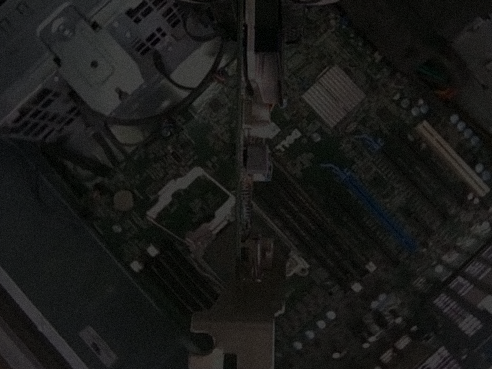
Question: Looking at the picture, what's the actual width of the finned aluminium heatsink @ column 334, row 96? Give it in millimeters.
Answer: 43

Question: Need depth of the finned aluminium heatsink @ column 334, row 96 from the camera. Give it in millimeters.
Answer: 383

